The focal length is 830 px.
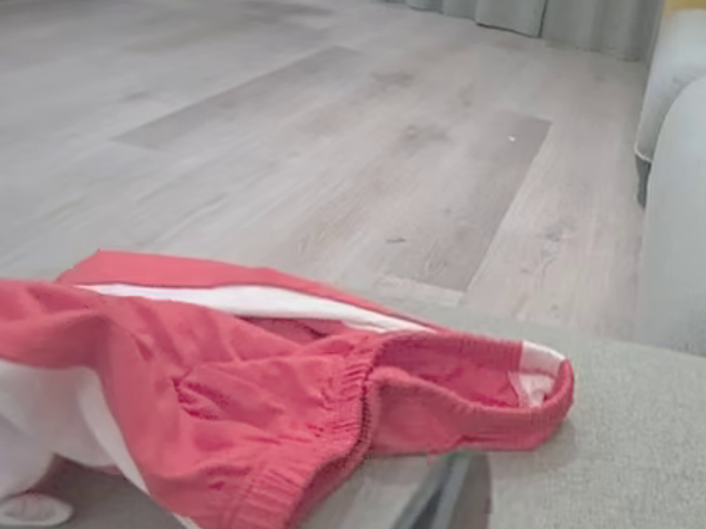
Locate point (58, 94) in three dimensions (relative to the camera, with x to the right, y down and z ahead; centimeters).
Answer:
(-56.6, -33.2, 203.5)

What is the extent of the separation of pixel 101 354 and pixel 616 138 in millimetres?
2291

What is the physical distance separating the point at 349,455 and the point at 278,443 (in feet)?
0.124

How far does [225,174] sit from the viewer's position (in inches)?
67.83

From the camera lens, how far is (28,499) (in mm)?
298

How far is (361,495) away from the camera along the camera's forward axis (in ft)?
1.041

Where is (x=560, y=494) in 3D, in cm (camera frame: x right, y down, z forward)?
(7.7, 8.9, 31.6)

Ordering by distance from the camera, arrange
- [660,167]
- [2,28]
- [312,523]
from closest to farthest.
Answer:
[312,523], [660,167], [2,28]

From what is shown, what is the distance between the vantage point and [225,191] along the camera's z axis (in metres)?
1.644

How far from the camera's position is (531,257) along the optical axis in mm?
1519

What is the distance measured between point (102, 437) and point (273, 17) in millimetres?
2954

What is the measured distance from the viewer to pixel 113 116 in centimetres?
194.1

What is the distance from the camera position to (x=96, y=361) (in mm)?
275

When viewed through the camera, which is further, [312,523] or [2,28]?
[2,28]

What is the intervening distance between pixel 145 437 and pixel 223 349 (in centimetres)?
10.1

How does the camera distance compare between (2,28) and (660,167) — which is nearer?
(660,167)

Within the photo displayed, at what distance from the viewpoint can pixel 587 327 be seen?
1.282 m

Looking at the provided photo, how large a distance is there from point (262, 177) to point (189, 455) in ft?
4.861

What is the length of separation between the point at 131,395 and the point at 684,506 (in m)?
0.201

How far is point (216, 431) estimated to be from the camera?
30.4cm

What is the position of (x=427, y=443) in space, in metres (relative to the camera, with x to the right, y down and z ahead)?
(0.027, 0.071, 0.338)

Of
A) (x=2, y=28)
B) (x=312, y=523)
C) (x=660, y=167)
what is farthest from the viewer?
(x=2, y=28)
